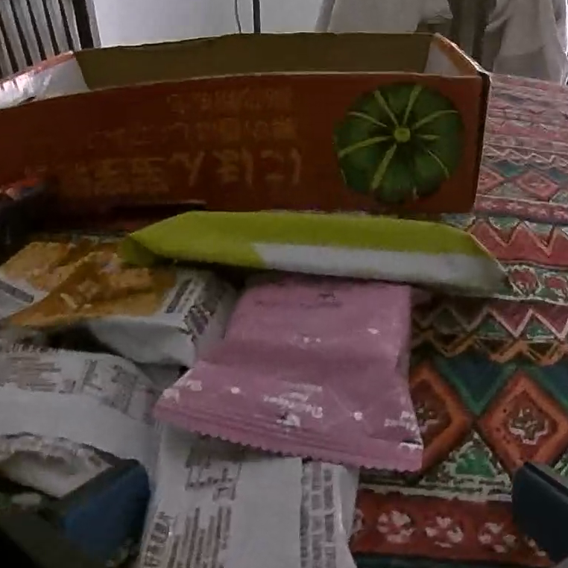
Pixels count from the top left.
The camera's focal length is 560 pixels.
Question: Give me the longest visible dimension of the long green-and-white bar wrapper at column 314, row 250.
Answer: 13.1 cm

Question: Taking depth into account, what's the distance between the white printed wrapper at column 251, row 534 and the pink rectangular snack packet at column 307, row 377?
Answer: 5.2 cm

